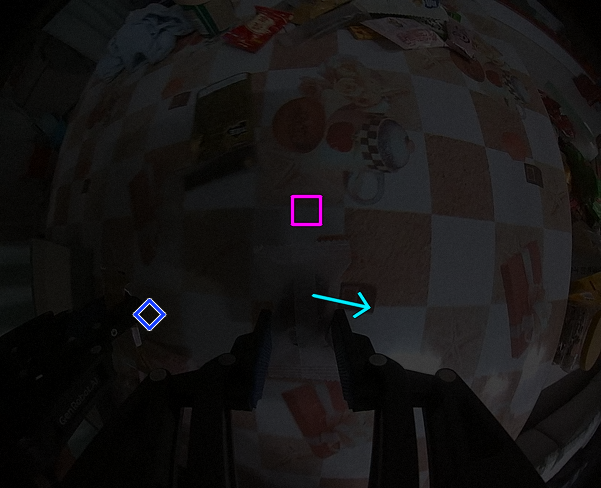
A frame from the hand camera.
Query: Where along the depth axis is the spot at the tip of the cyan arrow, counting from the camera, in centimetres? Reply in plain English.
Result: Estimated at 15.6 cm.
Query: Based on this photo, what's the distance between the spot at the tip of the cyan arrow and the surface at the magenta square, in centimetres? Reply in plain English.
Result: ~8.1 cm
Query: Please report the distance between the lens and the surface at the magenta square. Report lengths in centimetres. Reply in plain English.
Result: Roughly 16.0 cm from the viewpoint.
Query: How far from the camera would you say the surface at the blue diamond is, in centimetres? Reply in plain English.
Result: Its depth is about 18.2 cm.
